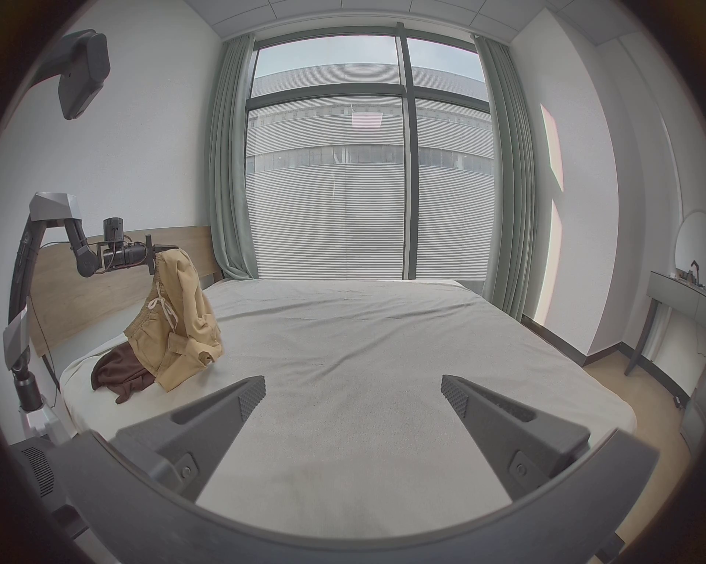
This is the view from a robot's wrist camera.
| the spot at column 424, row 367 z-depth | 0.509 m. |
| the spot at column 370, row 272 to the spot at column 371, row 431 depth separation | 1.314 m. |
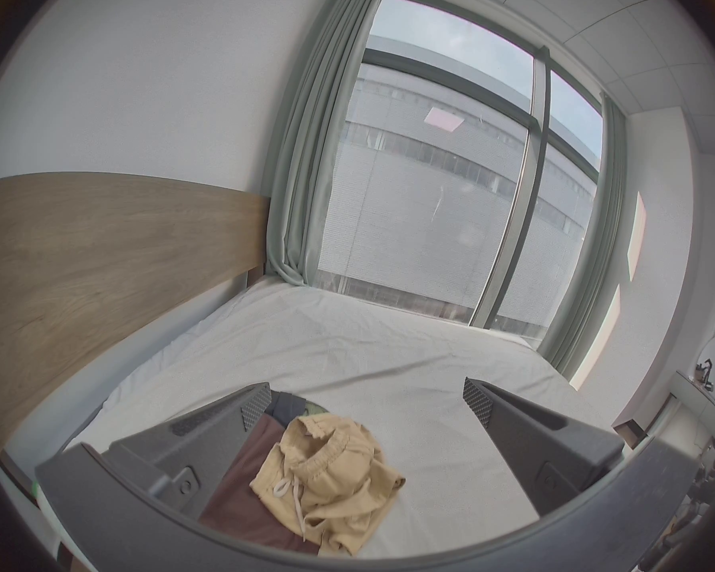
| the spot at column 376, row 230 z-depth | 1.325 m. |
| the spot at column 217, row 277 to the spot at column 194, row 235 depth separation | 0.184 m. |
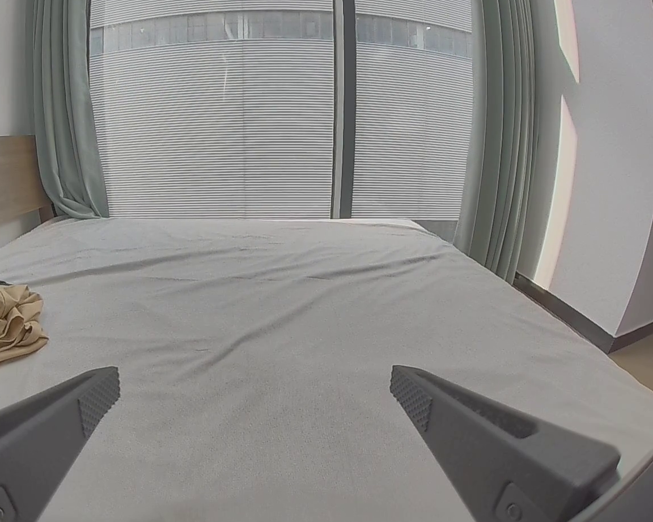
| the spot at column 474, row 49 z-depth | 1.308 m. |
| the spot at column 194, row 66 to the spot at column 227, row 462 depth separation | 0.866 m. |
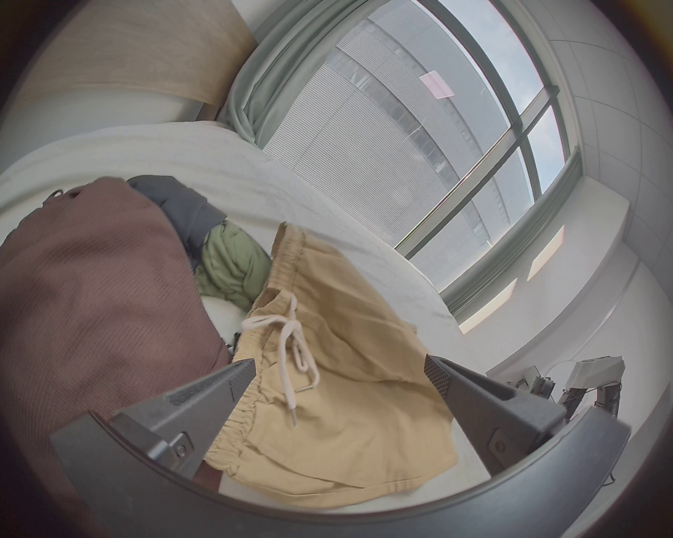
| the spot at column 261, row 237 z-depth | 0.320 m. |
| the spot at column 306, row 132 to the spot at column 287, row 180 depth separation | 0.222 m. |
